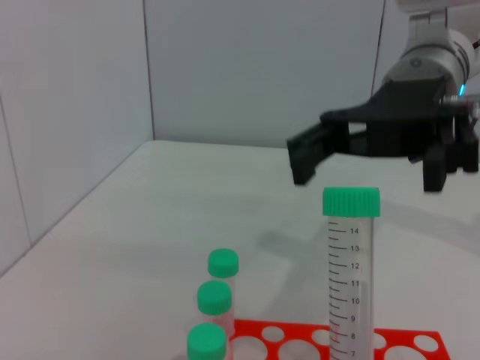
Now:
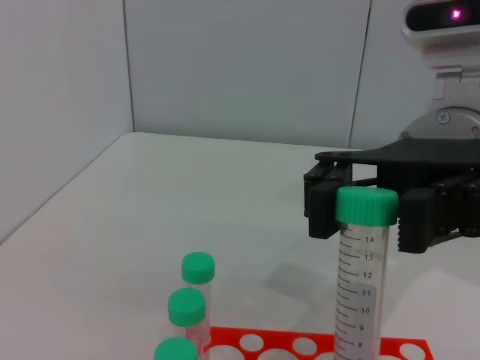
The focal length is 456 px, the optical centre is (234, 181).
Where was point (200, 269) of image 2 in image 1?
[226, 264]
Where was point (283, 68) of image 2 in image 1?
[297, 76]
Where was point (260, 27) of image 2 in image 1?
[275, 37]
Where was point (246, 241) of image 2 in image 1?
[264, 243]
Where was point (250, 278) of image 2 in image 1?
[269, 277]
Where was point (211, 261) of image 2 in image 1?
[235, 257]
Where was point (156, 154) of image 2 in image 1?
[175, 161]
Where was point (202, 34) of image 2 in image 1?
[219, 46]
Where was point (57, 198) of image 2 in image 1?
[84, 204]
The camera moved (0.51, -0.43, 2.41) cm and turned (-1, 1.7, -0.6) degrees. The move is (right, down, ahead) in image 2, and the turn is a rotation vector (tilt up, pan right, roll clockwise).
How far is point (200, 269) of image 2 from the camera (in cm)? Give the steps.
Match in image 1: (226, 264)
Lens distortion: small
Corrected for the turn = (226, 264) rotated by (1, -1.7, 0.6) degrees = (212, 256)
Disparity in y = 256 − 269 = -13 px
Pixels from centre = 256 − 181 = 75 px
Depth = (focal length × move down − pixels from centre × move ahead) / disparity = (456 × (-0.43) − 75 × 2.41) / (-13) = (-196.08 − 180.75) / (-13) = -376.83 / (-13) = 29.0 cm
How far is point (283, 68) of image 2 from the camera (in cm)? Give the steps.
Match in image 1: (297, 76)
Lens distortion: small
Corrected for the turn = (297, 76) rotated by (1, -1.7, 0.6) degrees = (285, 69)
Disparity in x = 285 − 283 = 2 px, too small to triangulate
Estimated depth ≈ 76.0 cm
